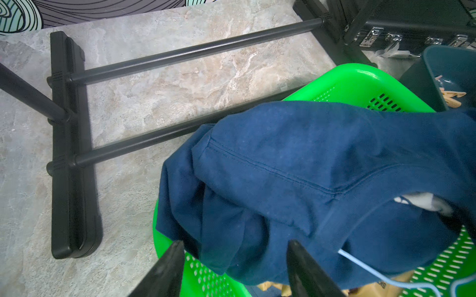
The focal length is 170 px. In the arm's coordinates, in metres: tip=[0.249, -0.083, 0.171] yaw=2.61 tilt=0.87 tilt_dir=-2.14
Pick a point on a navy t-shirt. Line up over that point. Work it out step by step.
Navy t-shirt: at (308, 154)
Where the gripper would land: (231, 239)
Gap right in the picture ≈ 0.073 m
Gap up in the picture ≈ 0.070 m
Picture right, in the arm's axes = (cos(yaw), sin(yaw)) = (cos(2.61), sin(2.61)) = (-0.862, 0.507)
Picture up, in the arm's axes = (-sin(yaw), cos(yaw)) = (-0.507, -0.862)
Move = gap right × picture right + gap up × picture up = 0.073 × (-0.862, 0.507) + 0.070 × (-0.507, -0.862) = (-0.098, -0.023) m
Target = tip + move = (0.249, -0.083) + (-0.098, -0.023) = (0.151, -0.106) m
Length of the move = √((-0.098)² + (-0.023)²) = 0.101 m
Lined up before moving (within 0.02 m)? 0.101 ≥ 0.02, so no
